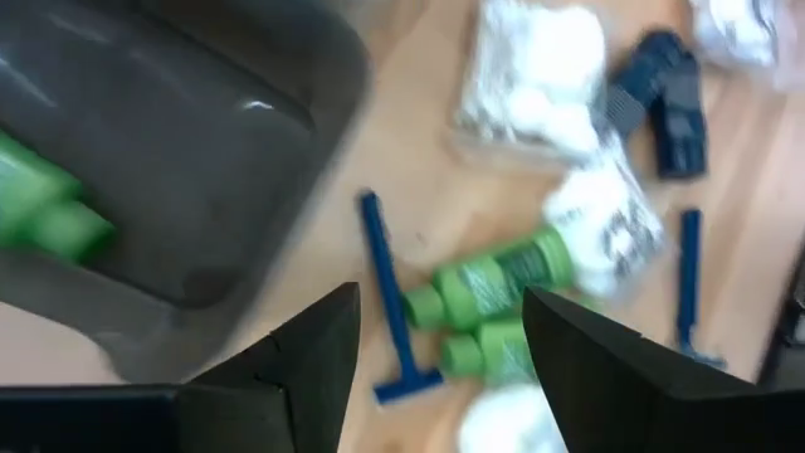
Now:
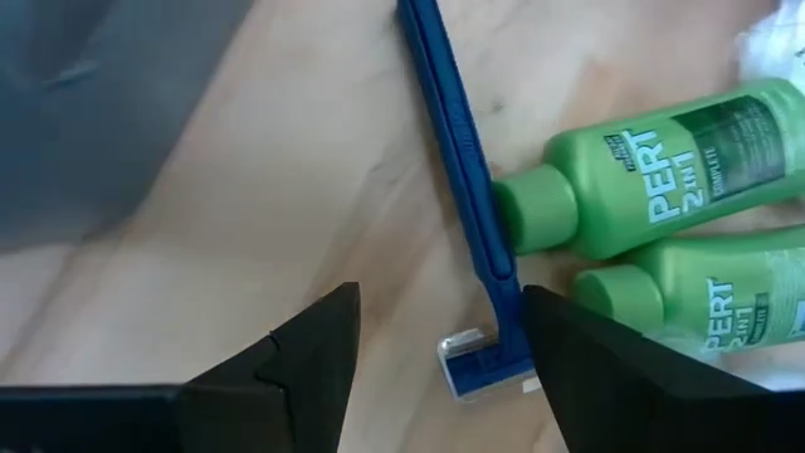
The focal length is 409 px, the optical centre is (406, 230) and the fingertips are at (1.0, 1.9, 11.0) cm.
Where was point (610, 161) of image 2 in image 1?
[459, 284]
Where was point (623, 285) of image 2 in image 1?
[463, 346]
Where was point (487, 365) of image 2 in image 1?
[396, 393]
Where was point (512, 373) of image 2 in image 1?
[410, 396]
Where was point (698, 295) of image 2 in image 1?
[496, 353]
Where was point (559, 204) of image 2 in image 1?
[433, 306]
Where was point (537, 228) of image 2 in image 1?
[423, 319]
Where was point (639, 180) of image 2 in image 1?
[473, 292]
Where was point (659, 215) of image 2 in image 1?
[485, 308]
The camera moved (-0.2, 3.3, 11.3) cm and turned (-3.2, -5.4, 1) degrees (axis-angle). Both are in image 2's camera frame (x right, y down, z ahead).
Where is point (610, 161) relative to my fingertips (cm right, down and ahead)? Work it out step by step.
In image 1: (459, 284)
Lens distortion: small
Without the rotation = (459, 284) rotated by (3.2, 5.4, -1) degrees = (499, 260)
Parallax in x = 499 - 610 = -111 px
Pixels from centre = 499 - 406 = 93 px
Depth = (focal length × move right - pixels from centre × move ahead) / parallax = (409 × (-0.2) - 93 × 11.3) / (-111) = (-81.8 - 1050.9) / (-111) = -1132.7 / (-111) = 10.2 cm
Right of the camera = (x - centre x) × depth / focal length = (610 - 406) × 10.2 / 409 = 5.1 cm
Down from the camera = (y - centre y) × depth / focal length = (161 - 230) × 10.2 / 409 = -1.7 cm
Offset = (right, down, depth) - fingertips = (5.1, -1.7, 10.2) - (1.0, 1.9, 11.0) = (4.1, -3.6, -0.8) cm
Between the fingers? no
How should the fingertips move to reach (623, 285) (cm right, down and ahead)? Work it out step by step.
In image 1: (463, 346)
Lens distortion: small
Without the rotation = (463, 346) rotated by (3.2, 5.4, -1) degrees = (504, 322)
Parallax in x = 504 - 623 = -119 px
Pixels from centre = 504 - 406 = 98 px
Depth = (focal length × move right - pixels from centre × move ahead) / parallax = (409 × (-0.2) - 98 × 11.3) / (-119) = (-81.8 - 1107.4) / (-119) = -1189.2 / (-119) = 10.0 cm
Right of the camera = (x - centre x) × depth / focal length = (623 - 406) × 10.0 / 409 = 5.3 cm
Down from the camera = (y - centre y) × depth / focal length = (285 - 230) × 10.0 / 409 = 1.3 cm
Offset = (right, down, depth) - fingertips = (5.3, 1.3, 10.0) - (1.0, 1.9, 11.0) = (4.3, -0.6, -1.0) cm
Between the fingers? maybe
